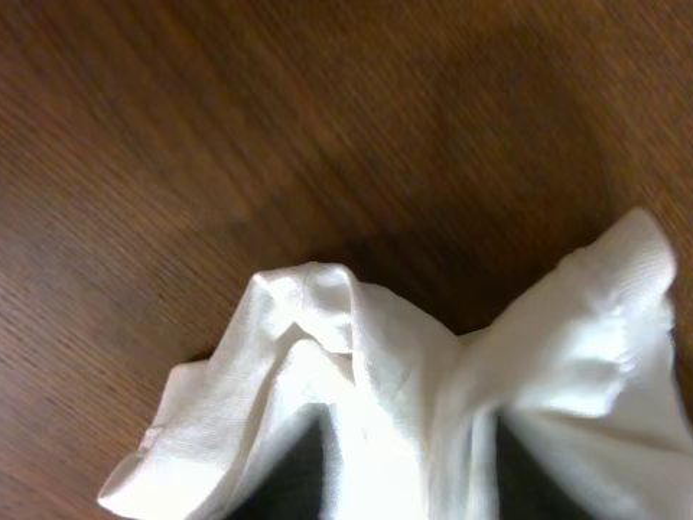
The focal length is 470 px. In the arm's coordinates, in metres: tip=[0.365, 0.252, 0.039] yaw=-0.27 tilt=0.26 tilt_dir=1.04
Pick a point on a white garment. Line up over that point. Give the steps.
White garment: pixel (329, 344)
Spot straight below the gripper: (405, 399)
Error right in the image: about -0.019 m
Error up in the image: about 0.008 m
Image right, in the arm's axes = (cos(yaw), sin(yaw)) = (cos(-0.27), sin(-0.27)) = (0.964, -0.267)
Image up, in the arm's axes = (-sin(yaw), cos(yaw)) = (0.267, 0.964)
Move = error right * image right + error up * image up = -0.019 * (0.964, -0.267) + 0.008 * (0.267, 0.964) = (-0.016, 0.013) m
Target = tip + move = (0.365, 0.252) + (-0.016, 0.013) = (0.349, 0.265) m
Distance to move = sqrt((-0.016)^2 + 0.013^2) = 0.021 m
Lined up before the move (within 0.02 m)? 0.021 >= 0.02, so no
